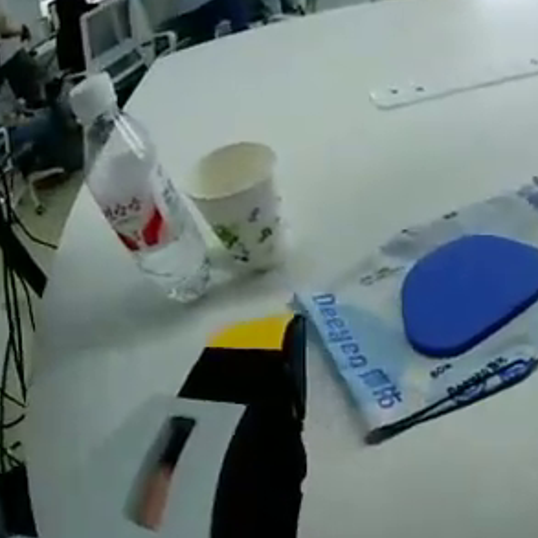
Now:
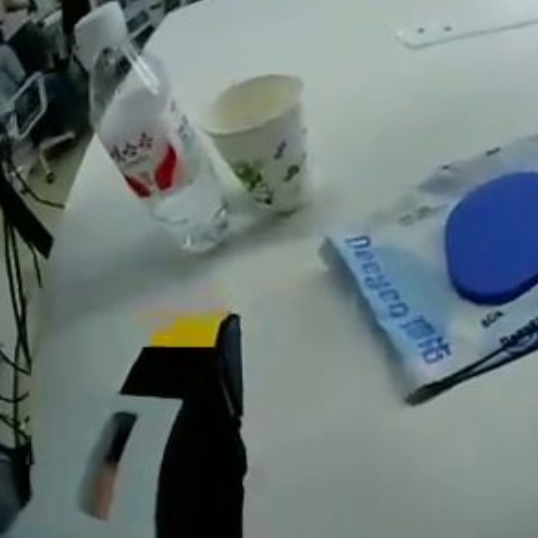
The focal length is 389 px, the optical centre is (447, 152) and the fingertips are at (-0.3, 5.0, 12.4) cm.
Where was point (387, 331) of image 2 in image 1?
[346, 380]
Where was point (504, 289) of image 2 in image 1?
[454, 343]
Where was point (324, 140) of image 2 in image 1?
[298, 201]
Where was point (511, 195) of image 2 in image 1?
[465, 256]
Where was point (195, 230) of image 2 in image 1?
[180, 282]
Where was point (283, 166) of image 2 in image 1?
[257, 228]
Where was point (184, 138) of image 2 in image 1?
[169, 201]
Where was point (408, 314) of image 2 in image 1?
[366, 366]
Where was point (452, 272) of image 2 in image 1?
[407, 328]
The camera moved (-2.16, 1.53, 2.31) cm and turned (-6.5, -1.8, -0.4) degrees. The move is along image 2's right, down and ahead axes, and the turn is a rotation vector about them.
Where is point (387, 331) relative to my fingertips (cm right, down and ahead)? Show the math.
Match in image 1: (346, 380)
Lens distortion: too large to triangulate
Depth by eye ≈ 17.9 cm
Right of the camera ≈ -3.0 cm
Down from the camera ≈ 9.0 cm
From the fingertips = (right, down, depth) − fingertips = (-3.0, 9.0, 17.9) − (-0.3, 5.0, 12.4) = (-2.7, 4.0, 5.5) cm
Between the fingers? no
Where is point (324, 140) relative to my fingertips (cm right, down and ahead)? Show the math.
Match in image 1: (298, 201)
Lens distortion: too large to triangulate
Depth by eye ≈ 32.3 cm
Right of the camera ≈ -10.6 cm
Down from the camera ≈ -1.1 cm
From the fingertips = (right, down, depth) − fingertips = (-10.6, -1.1, 32.3) − (-0.3, 5.0, 12.4) = (-10.3, -6.1, 19.9) cm
Between the fingers? no
